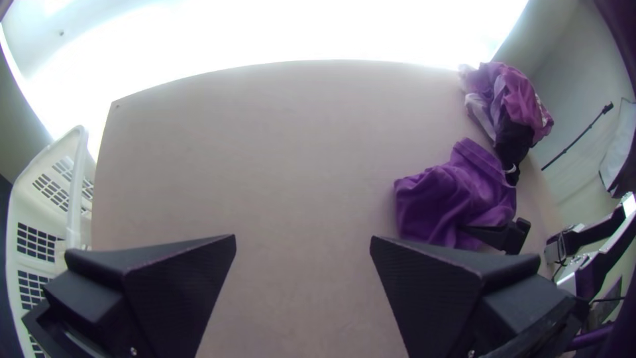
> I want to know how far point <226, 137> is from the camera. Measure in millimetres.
roughly 333 mm
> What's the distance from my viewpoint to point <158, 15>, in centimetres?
roughly 34.6 cm
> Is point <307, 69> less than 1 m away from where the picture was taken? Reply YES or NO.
YES
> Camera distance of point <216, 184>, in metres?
roughly 0.295 m
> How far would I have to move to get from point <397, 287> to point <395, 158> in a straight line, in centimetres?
roughly 31.7 cm
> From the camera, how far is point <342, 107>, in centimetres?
roughly 40.1 cm
